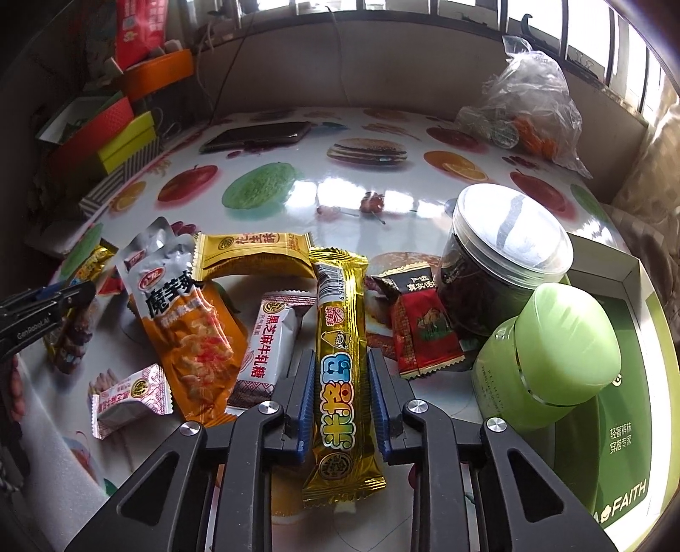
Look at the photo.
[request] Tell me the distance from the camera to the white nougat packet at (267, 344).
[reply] roughly 11.7 centimeters
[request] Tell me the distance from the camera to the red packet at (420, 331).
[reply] roughly 12.9 centimeters
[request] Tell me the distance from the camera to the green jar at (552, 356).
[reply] roughly 6.1 centimeters
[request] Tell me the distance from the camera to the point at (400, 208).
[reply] roughly 20.6 centimeters
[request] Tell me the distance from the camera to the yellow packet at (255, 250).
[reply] roughly 14.8 centimeters
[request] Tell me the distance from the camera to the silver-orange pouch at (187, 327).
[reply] roughly 12.5 centimeters
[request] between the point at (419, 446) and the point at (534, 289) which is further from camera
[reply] the point at (534, 289)
